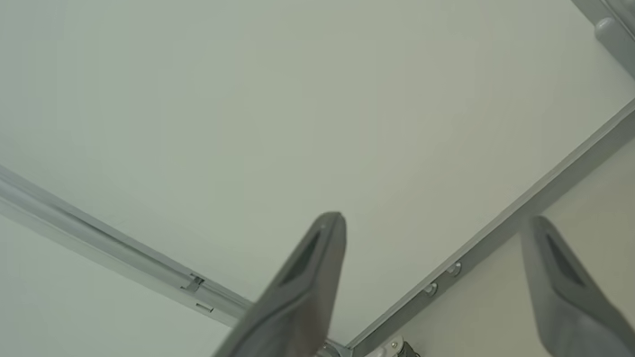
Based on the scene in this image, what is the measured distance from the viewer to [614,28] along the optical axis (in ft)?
2.124

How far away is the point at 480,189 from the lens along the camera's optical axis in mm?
863

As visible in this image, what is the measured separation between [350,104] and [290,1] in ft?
0.654

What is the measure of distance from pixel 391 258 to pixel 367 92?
0.395 meters

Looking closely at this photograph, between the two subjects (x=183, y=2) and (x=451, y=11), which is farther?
(x=183, y=2)

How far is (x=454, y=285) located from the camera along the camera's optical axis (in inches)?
40.11

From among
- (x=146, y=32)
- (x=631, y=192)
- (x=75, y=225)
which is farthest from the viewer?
(x=75, y=225)

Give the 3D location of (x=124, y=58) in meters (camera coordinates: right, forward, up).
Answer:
(-0.330, 0.866, 0.212)

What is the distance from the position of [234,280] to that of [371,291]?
12.79 inches

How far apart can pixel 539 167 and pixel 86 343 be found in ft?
2.911

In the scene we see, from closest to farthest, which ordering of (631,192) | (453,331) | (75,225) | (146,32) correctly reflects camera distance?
(631,192) → (146,32) → (453,331) → (75,225)

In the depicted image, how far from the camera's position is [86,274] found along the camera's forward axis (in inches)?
36.98

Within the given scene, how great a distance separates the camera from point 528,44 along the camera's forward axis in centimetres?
70.5

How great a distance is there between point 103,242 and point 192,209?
0.645 feet

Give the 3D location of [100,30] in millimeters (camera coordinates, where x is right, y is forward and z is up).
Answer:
(-363, 849, 254)

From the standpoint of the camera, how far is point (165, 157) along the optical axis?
96.2 centimetres

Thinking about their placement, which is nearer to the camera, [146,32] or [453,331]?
[146,32]

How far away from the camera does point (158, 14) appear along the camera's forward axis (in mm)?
815

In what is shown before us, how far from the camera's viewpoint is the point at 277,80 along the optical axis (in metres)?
0.832

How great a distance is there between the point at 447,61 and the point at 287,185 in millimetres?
408

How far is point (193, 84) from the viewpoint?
86.8cm

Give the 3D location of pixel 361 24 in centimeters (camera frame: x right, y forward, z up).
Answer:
(7.6, 75.4, 26.1)

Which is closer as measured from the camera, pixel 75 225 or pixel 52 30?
pixel 52 30
